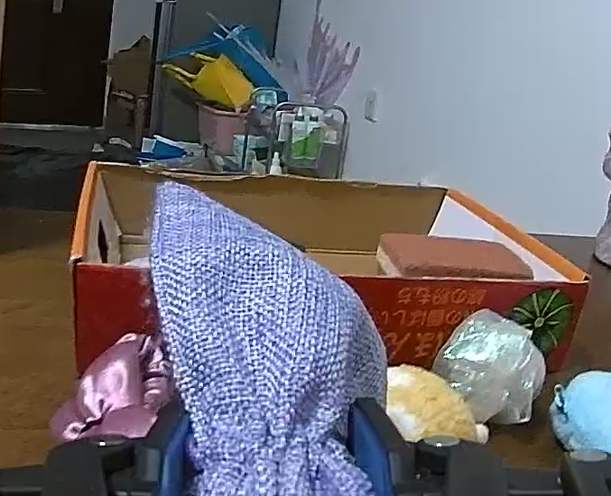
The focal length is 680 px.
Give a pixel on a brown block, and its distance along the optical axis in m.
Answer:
(453, 258), 0.447 m

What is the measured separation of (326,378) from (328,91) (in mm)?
2271

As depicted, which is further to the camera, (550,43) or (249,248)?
(550,43)

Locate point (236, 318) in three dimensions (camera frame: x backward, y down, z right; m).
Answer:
(-0.144, 0.015, -0.015)

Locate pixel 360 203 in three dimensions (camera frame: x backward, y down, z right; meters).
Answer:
(-0.601, -0.040, 0.049)

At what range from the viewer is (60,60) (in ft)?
14.36

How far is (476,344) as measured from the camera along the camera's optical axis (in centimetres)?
35.4

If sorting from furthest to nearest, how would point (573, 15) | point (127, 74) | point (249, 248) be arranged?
point (127, 74)
point (573, 15)
point (249, 248)

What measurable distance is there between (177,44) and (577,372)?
274.2 centimetres

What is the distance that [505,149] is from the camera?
1346mm

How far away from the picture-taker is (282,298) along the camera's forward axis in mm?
152

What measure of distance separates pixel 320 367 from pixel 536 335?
12.66 inches

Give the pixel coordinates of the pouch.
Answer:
(259,348)

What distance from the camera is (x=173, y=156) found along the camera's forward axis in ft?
9.32

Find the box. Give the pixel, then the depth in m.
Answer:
(488,295), 0.399 m

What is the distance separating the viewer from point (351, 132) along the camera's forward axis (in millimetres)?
2135

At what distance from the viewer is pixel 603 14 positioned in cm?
104.9

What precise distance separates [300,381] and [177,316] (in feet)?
0.10

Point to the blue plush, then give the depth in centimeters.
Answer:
[597,411], 33.5 centimeters

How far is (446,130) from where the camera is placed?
158.3 cm

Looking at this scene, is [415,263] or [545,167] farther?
[545,167]
